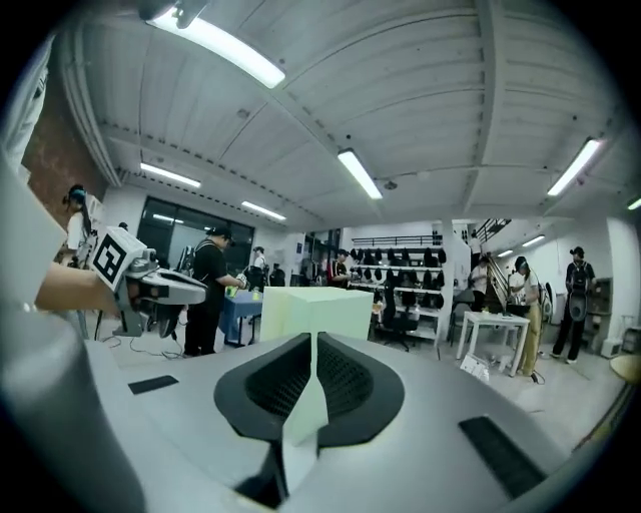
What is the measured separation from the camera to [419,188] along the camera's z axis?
242.2 cm

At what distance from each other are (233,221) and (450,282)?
600.4cm

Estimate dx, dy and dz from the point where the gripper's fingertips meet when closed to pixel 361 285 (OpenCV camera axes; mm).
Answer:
(950, 572, 3111)

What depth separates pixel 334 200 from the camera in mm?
3442

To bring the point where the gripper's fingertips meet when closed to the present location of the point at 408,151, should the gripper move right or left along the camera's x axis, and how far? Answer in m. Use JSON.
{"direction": "right", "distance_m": 1.252}

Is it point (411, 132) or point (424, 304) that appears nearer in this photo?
point (411, 132)

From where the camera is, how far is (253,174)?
261.9cm

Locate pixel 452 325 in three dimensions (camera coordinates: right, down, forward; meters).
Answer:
(2.674, 1.368, 2.283)

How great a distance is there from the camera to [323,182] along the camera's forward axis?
2.765 m

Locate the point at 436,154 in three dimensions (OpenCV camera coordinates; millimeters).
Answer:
(1639, -1412, 1550)

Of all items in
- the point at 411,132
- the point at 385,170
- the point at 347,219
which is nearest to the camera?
the point at 411,132

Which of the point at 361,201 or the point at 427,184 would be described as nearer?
the point at 427,184

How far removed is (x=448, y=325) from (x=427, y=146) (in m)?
3.143

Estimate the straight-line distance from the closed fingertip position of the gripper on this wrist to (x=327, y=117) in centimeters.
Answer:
209.5

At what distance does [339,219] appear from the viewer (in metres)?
4.484

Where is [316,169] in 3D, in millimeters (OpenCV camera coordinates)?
(-16, -1485, 2389)

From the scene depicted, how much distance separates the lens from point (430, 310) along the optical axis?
95.33 inches

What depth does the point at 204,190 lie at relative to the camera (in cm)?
315.9

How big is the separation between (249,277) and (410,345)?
10.424ft

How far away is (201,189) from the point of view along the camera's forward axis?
10.197 ft

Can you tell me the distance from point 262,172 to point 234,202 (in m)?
1.896

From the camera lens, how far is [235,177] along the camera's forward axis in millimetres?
2603

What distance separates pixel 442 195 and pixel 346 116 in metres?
2.447

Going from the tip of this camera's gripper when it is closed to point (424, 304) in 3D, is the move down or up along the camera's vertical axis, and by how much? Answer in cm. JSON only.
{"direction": "down", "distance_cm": 82.7}

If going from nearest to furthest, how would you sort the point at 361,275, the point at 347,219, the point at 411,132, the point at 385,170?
1. the point at 411,132
2. the point at 385,170
3. the point at 361,275
4. the point at 347,219

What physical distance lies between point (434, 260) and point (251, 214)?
519.0 centimetres

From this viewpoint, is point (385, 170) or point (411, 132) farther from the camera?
point (385, 170)
